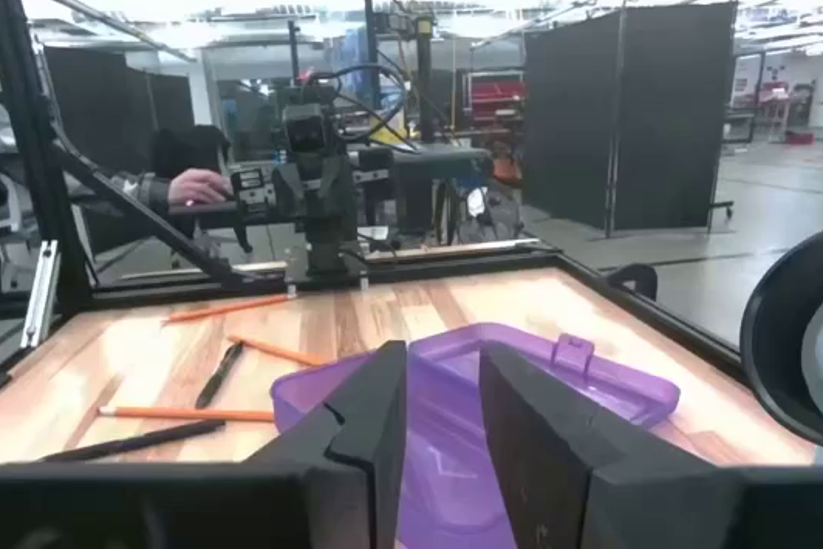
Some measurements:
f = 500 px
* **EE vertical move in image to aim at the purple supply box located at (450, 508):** down
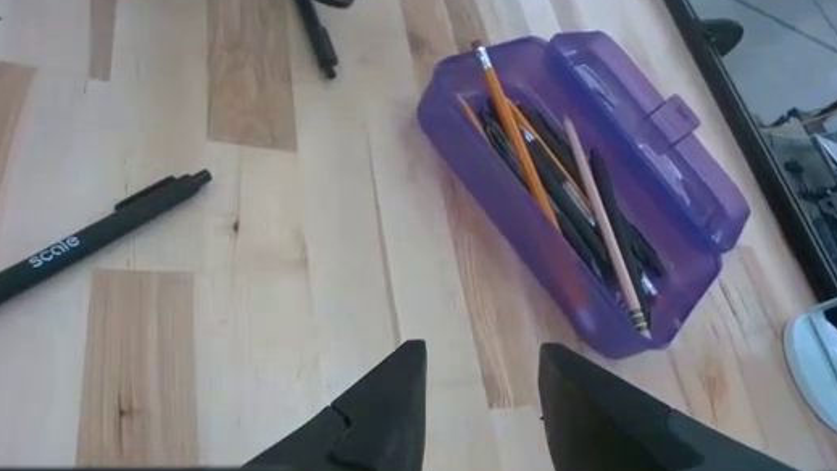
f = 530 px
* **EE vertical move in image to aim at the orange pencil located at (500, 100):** up
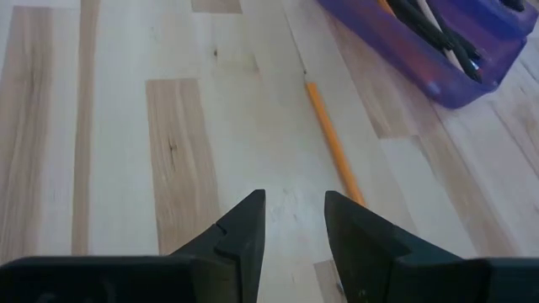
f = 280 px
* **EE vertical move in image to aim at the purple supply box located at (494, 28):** up
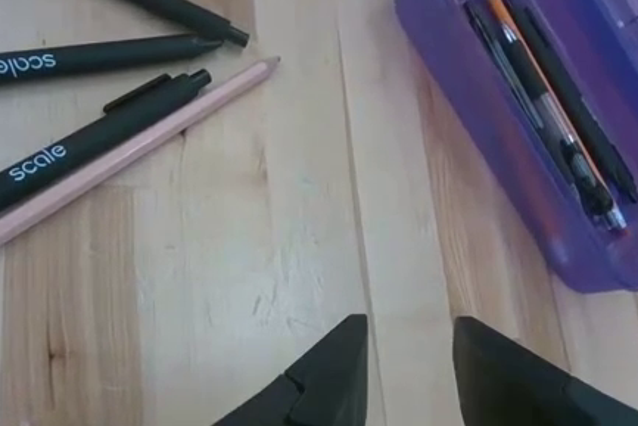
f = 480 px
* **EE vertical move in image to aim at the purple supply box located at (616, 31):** up
